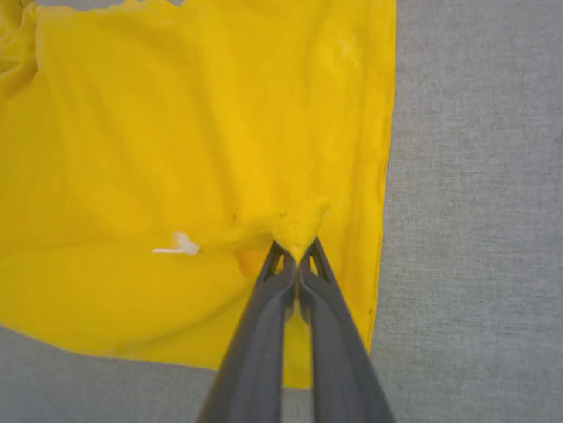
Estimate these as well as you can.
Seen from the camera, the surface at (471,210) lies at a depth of 13.5 cm.
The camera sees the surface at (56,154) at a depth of 21.6 cm.
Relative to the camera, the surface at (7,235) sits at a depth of 21.2 cm.
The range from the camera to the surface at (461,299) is 12.8 cm.
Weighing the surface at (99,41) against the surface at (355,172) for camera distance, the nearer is the surface at (355,172).
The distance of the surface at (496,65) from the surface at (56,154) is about 29.4 cm.
